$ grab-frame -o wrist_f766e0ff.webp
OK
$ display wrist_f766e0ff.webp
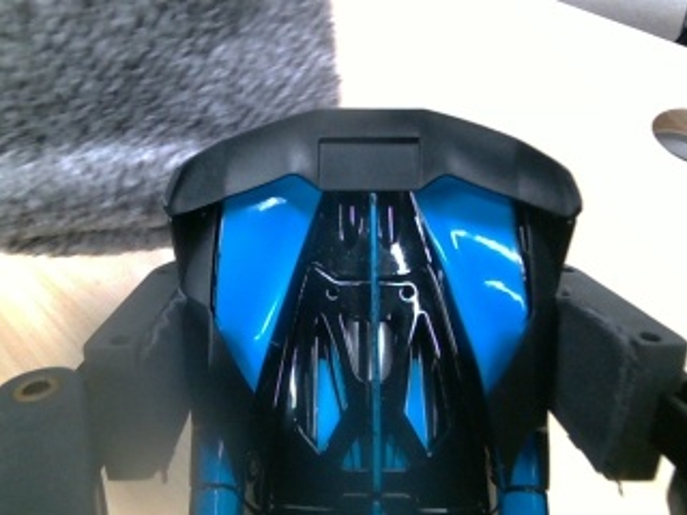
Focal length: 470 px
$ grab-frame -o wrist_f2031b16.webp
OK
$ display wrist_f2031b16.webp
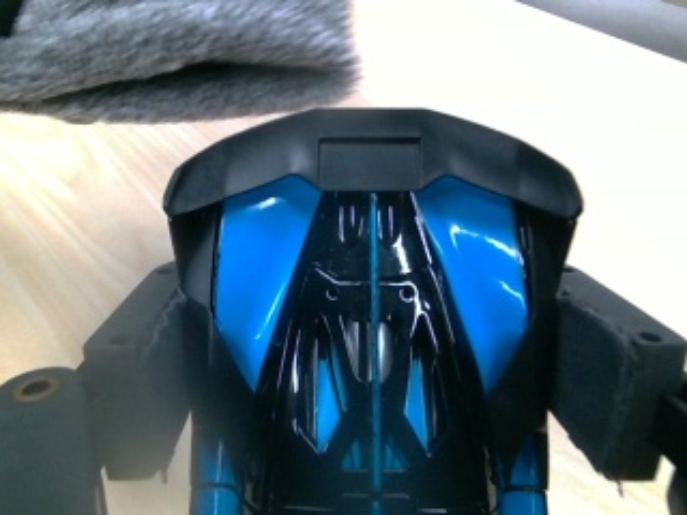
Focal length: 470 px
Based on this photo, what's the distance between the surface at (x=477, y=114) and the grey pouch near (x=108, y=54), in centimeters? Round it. 23 cm
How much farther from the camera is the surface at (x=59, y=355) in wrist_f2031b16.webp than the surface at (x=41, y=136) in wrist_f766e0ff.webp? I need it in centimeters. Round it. 11 cm
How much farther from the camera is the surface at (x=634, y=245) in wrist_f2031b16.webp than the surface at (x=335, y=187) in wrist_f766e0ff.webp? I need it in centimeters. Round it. 17 cm
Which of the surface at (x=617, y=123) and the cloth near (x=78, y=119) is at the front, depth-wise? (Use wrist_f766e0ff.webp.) the cloth near (x=78, y=119)
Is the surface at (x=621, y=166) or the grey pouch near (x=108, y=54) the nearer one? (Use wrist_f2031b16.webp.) the grey pouch near (x=108, y=54)
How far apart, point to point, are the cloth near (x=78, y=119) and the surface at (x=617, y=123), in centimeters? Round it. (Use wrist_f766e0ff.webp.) 28 cm
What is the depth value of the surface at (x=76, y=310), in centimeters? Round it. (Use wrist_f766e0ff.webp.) 20 cm
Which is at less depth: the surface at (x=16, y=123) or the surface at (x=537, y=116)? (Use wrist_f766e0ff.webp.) the surface at (x=16, y=123)
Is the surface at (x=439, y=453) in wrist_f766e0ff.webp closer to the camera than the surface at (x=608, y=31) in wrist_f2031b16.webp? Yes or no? yes
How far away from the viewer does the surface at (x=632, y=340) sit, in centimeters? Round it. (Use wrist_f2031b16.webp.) 6 cm
